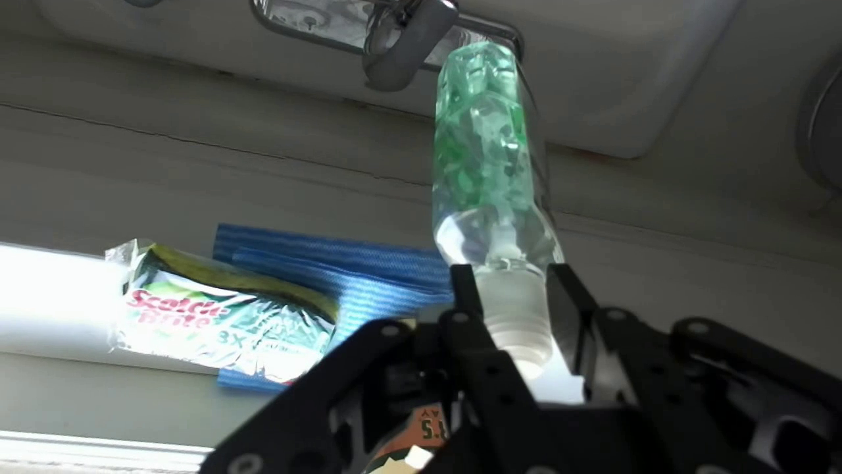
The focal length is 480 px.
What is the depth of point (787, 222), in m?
0.557
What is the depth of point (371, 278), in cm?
30.3
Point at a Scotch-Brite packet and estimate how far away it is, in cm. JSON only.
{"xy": [218, 316], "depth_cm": 28.6}
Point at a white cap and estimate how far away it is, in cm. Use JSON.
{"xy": [513, 290], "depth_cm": 16.7}
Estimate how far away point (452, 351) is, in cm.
10.9
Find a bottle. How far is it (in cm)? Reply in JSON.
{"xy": [492, 228], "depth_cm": 17.8}
